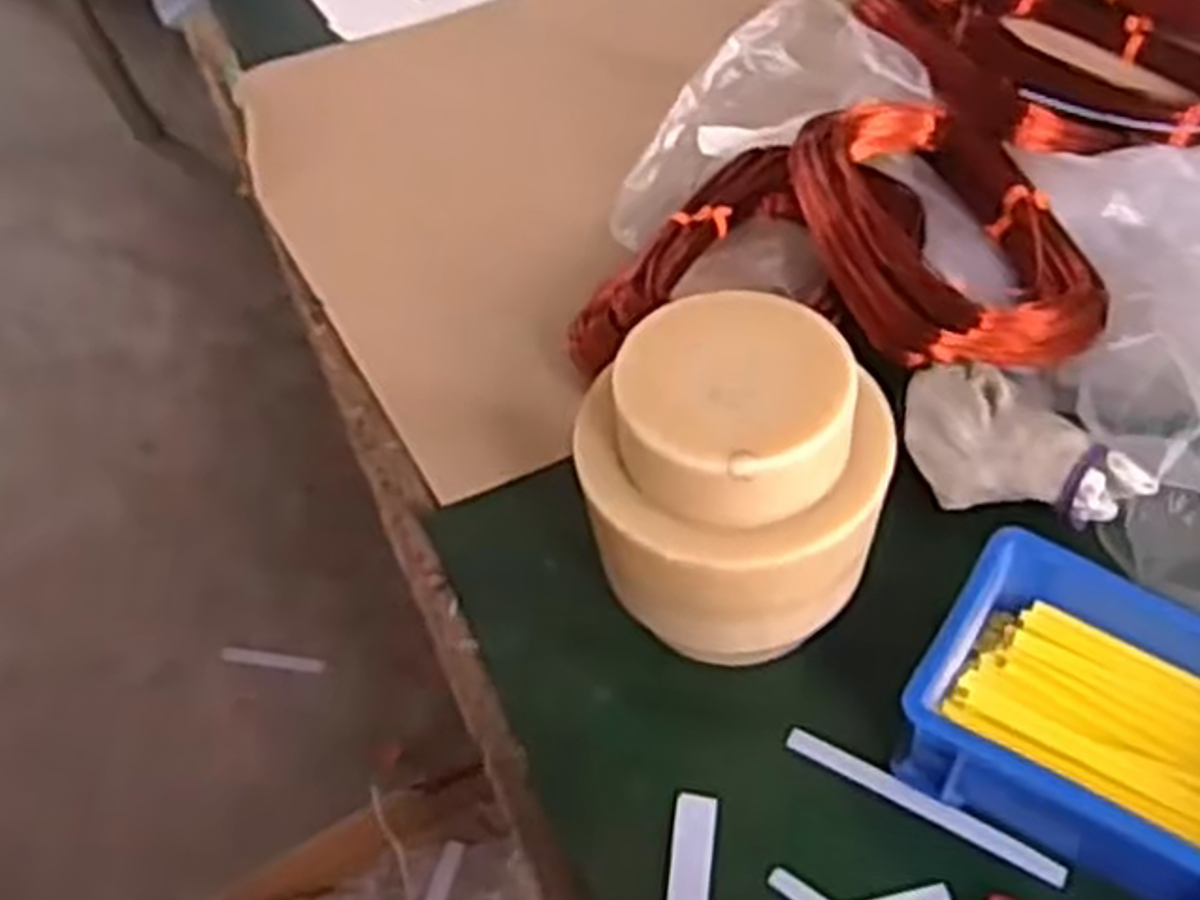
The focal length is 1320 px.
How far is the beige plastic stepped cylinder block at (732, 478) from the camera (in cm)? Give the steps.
Edges: (732, 291), (732, 668)
Physical size ≈ 13.9 cm
Size in pixels = 668 - 291 = 377 px
Distance from the camera = focal length * physical size / size in pixels = 1320 * 13.9 / 377 = 48.7 cm
